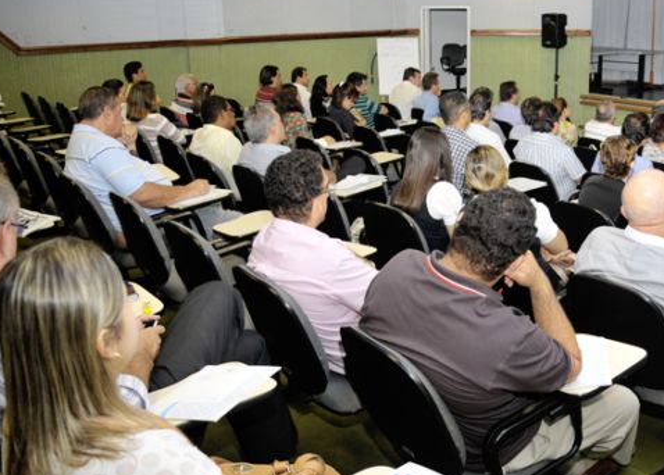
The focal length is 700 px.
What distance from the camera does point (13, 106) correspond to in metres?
9.69

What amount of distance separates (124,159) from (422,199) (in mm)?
1847

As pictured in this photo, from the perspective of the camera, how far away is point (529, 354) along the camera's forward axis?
75.6 inches

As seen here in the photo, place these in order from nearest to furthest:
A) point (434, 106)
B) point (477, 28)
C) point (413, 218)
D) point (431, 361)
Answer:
point (431, 361) → point (413, 218) → point (434, 106) → point (477, 28)

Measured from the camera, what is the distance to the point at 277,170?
113 inches

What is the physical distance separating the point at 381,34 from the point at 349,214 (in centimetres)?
794

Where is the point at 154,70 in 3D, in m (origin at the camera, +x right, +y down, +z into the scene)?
(-2.63, -2.50, 10.62)

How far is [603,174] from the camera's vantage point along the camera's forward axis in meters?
4.30

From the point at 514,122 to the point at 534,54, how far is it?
183 inches

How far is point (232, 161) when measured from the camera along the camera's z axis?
555 cm

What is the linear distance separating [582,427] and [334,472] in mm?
901

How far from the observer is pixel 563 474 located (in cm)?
262

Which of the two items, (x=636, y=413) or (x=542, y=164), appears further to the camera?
(x=542, y=164)

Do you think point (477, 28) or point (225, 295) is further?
point (477, 28)

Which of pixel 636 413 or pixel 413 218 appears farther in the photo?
pixel 413 218

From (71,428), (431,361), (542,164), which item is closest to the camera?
(71,428)

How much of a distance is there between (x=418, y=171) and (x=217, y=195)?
4.08ft

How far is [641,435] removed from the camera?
3.07 m

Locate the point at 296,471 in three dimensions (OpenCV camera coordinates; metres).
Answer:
(-0.09, 0.61, 1.88)

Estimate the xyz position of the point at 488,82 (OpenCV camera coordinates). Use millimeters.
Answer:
(2825, -2802, 12413)

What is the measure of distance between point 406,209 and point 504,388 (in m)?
2.08

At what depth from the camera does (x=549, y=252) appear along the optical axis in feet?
11.5

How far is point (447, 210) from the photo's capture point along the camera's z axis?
371 centimetres
